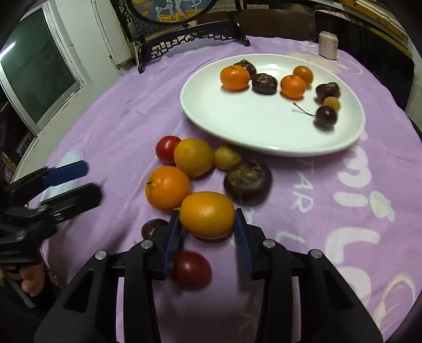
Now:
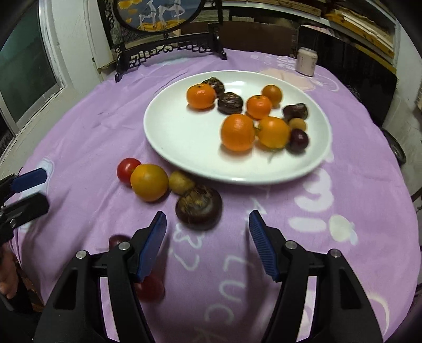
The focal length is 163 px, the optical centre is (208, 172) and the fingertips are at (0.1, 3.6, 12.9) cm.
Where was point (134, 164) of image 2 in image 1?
[175, 141]
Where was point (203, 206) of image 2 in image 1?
[255, 179]
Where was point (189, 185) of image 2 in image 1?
[237, 160]
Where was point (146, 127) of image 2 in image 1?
[185, 105]
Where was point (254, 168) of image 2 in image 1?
[298, 142]
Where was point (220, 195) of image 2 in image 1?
[269, 169]
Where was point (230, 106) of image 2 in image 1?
[266, 85]
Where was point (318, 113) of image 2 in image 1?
[349, 92]
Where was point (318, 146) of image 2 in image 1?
[353, 123]
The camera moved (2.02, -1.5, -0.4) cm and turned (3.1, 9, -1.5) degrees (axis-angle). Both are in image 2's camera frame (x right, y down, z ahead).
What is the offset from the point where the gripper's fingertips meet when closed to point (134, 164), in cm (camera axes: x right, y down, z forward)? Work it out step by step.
Same point in image 1: (175, 141)
Lens distortion: small
With the camera's turn undone = (175, 141) rotated by (-3.1, -9, 1.5) degrees = (148, 148)
Parallax in y = 148 - 164 = -16 px
Pixels from centre = 148 - 172 = -24 px
Depth = (focal length × move down - pixels from centre × move ahead) / parallax = (163 × (-1.5) - (-24) × (-0.4)) / (-16) = (-244.5 - 9.6) / (-16) = -254.1 / (-16) = 15.9 cm
Right of the camera ≈ -7.8 cm
Down from the camera ≈ -0.8 cm
From the fingertips = (right, down, depth) - fingertips = (-7.8, -0.8, 15.9) - (0.1, 3.6, 12.9) = (-7.9, -4.4, 3.0) cm
Between the fingers? no
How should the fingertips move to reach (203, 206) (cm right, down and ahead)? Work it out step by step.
Same point in image 1: (255, 179)
Lens distortion: small
With the camera's turn undone = (255, 179) rotated by (-3.1, -9, 1.5) degrees = (228, 188)
Parallax in x = 228 - 203 = 25 px
Pixels from centre = 228 - 208 = 20 px
Depth = (focal length × move right - pixels from centre × move ahead) / parallax = (163 × 2.02 - 20 × (-0.4)) / 25 = (329.26 - (-8)) / 25 = 337.26 / 25 = 13.5 cm
Right of the camera = (x - centre x) × depth / focal length = (203 - 208) × 13.5 / 163 = -0.4 cm
Down from the camera = (y - centre y) × depth / focal length = (206 - 172) × 13.5 / 163 = 2.8 cm
From the fingertips = (right, down, depth) - fingertips = (-0.4, 2.8, 13.5) - (0.1, 3.6, 12.9) = (-0.5, -0.8, 0.6) cm
Between the fingers? maybe
